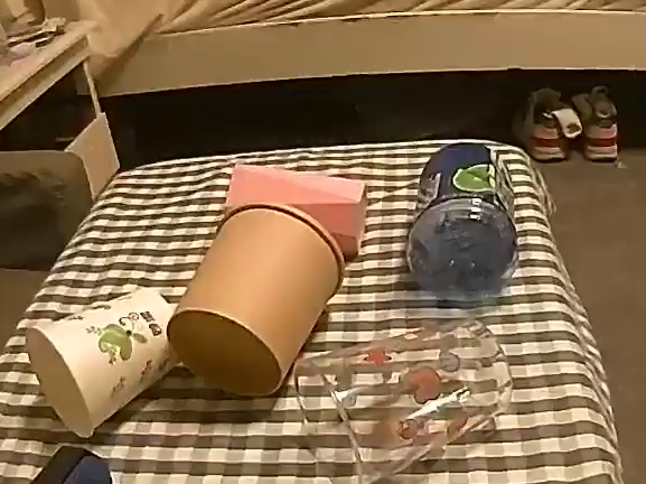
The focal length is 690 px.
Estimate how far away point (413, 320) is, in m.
0.441
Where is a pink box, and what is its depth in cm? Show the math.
Location: (333, 199)
Edge pixels: (229, 190), (364, 220)
Size in the image = sqrt((364 - 229)**2 + (220 - 190)**2) = 138 px
True size ~ 9.9 cm
Depth = focal length * true size / size in the image = 690 * 9.9 / 138 = 49.5 cm
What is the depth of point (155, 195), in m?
0.598
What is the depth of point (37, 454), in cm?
36.1
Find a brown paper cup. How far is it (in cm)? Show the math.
Location: (270, 270)
Edge pixels: (211, 383), (302, 213)
Size in the image = sqrt((302 - 211)**2 + (383 - 213)**2) = 193 px
True size ~ 11.4 cm
Depth = focal length * true size / size in the image = 690 * 11.4 / 193 = 40.8 cm
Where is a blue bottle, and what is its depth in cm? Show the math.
Location: (462, 235)
Edge pixels: (413, 222), (513, 222)
Size in the image = 513 - 413 = 100 px
True size ~ 6.3 cm
Depth = focal length * true size / size in the image = 690 * 6.3 / 100 = 43.5 cm
